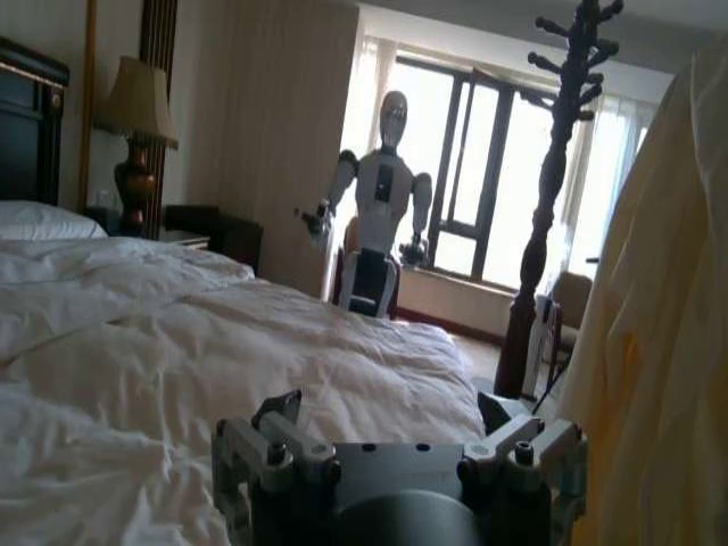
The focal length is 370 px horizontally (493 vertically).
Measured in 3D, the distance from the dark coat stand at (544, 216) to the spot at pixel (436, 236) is 11.0 feet.
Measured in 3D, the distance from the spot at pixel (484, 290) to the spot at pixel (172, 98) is 11.5 feet.
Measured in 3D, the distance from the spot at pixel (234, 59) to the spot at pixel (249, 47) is 0.5 feet.
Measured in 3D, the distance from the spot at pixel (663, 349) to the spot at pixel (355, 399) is 2.1 feet.
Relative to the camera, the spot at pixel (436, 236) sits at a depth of 15.0 feet.
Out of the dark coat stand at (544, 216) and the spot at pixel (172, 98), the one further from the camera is the spot at pixel (172, 98).
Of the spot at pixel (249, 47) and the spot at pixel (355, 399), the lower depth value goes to the spot at pixel (355, 399).
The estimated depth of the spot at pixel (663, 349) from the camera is 1.4 feet.
